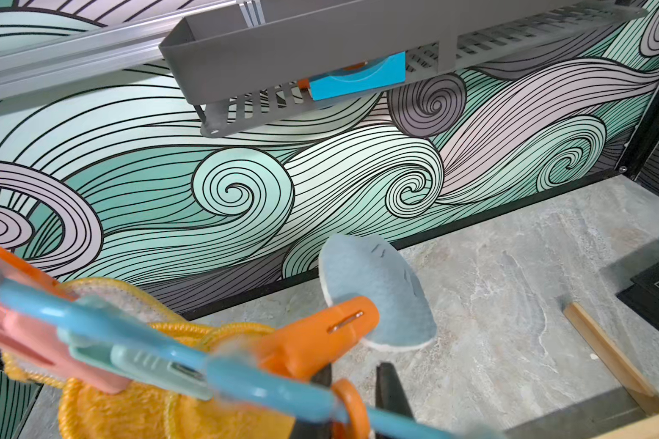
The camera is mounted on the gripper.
how far r the fingers from the orange clip at x=352, y=438
(in mm) Roughly is fine. Digits only.

32

